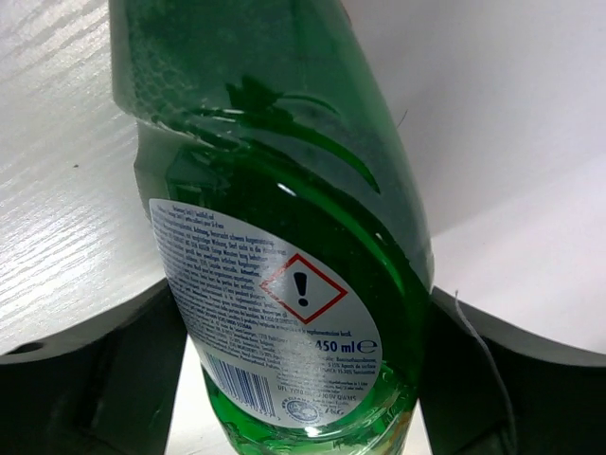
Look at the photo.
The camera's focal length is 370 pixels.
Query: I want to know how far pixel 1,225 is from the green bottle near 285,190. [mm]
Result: Estimated: 113 mm.
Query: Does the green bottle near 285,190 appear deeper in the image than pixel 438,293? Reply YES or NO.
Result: NO
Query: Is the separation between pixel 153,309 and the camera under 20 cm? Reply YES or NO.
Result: YES
